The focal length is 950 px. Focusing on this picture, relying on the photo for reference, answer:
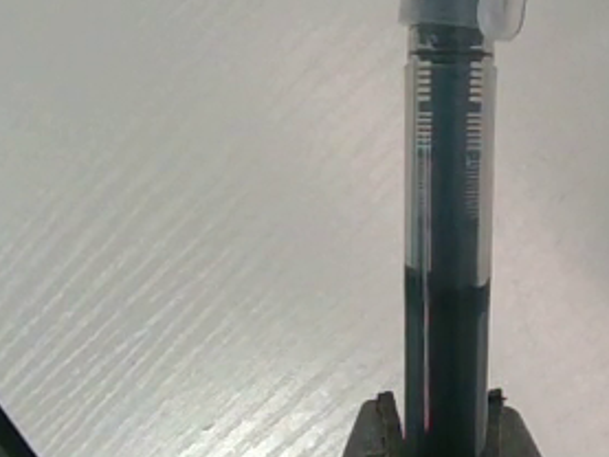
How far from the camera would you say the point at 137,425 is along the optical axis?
25.3 cm

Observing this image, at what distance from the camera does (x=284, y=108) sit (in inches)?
8.17

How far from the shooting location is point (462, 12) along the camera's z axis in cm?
9.7

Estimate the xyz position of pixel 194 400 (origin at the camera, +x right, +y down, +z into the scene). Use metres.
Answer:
(-0.026, 0.043, 0.240)

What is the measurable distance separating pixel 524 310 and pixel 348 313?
41 millimetres

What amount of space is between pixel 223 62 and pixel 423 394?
4.97 inches

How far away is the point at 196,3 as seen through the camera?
21.4 centimetres

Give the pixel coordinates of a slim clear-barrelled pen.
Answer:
(447,291)

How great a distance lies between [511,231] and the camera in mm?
184

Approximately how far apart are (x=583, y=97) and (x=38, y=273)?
0.501 ft

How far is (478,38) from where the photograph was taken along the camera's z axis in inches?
3.84

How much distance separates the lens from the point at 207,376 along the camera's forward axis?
236mm

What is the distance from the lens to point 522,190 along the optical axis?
181 mm

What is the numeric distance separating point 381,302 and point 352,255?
0.038ft

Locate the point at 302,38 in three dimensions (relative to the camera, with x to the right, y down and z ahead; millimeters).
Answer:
(1, -39, 202)
